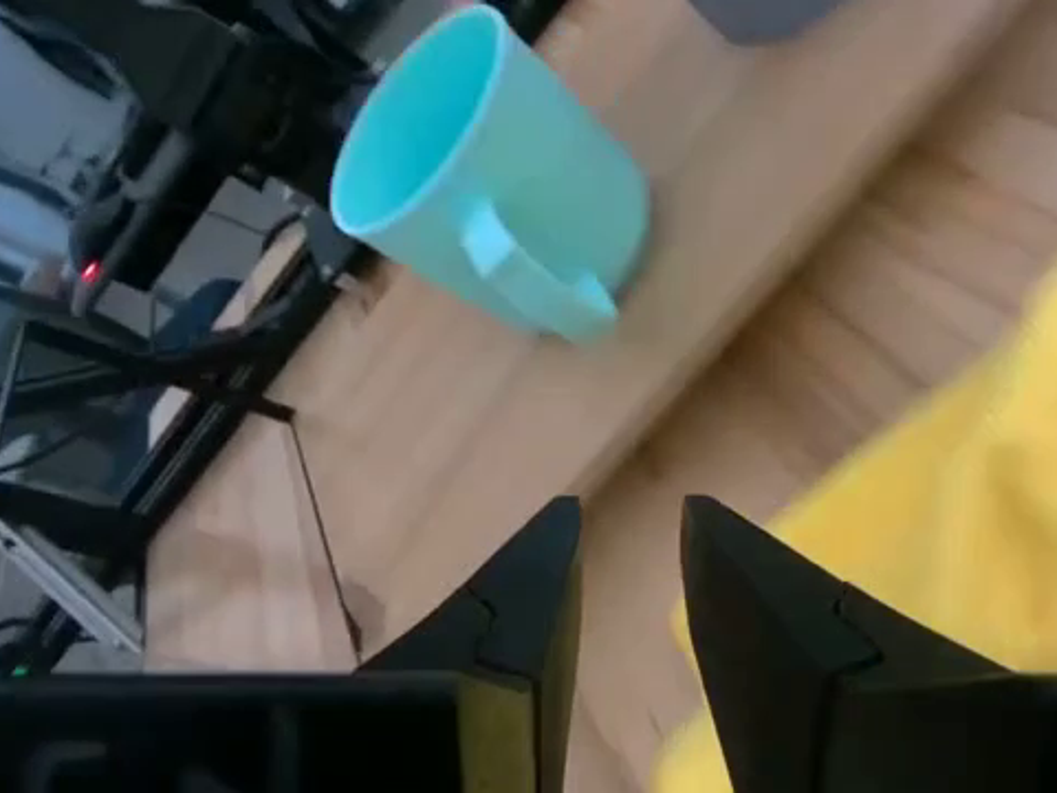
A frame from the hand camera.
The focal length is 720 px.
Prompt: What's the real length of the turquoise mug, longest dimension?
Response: The longest measurement of the turquoise mug is around 4.5in.

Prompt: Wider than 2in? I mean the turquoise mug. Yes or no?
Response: Yes.

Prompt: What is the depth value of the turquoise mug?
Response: The turquoise mug is at a depth of 8.2in.

